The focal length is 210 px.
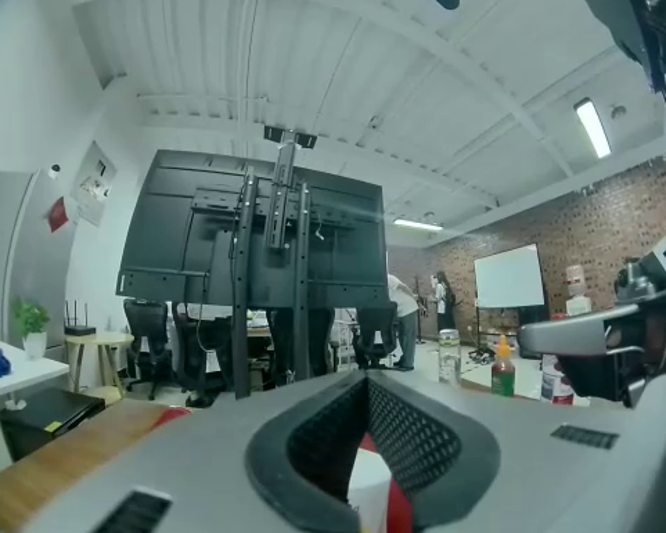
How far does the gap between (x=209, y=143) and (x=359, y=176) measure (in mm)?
2238

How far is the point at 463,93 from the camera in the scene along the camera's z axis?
149.8 cm

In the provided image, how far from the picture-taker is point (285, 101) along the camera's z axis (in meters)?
1.871

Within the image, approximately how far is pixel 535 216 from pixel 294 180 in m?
4.171

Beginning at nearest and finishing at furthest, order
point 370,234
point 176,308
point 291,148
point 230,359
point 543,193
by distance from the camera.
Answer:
point 291,148 < point 370,234 < point 176,308 < point 230,359 < point 543,193

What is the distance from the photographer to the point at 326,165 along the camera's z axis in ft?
9.756

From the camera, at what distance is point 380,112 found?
1.956 m

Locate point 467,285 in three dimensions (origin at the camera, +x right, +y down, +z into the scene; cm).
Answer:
(299.1, 45.3, 408.3)

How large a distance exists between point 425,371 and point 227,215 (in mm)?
3063

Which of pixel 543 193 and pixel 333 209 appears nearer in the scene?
pixel 333 209

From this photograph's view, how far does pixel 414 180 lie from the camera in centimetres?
322.1

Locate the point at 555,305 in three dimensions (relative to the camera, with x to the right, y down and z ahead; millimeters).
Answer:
(3542, 663, 2221)

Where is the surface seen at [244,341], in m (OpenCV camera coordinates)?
(-0.314, 0.259, 0.700)

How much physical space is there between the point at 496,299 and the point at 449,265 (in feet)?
6.300

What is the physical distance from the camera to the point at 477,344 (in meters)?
3.347

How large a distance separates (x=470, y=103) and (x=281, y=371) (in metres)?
3.200

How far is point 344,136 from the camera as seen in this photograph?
7.791 feet

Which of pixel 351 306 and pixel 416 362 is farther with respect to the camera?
pixel 416 362

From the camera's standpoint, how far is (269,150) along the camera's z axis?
2614 mm

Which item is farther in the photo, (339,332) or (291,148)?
(339,332)

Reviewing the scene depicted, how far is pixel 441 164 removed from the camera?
8.931 feet

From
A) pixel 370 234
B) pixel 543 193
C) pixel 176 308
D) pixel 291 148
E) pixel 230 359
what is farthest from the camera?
pixel 543 193

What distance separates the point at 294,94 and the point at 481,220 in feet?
13.915
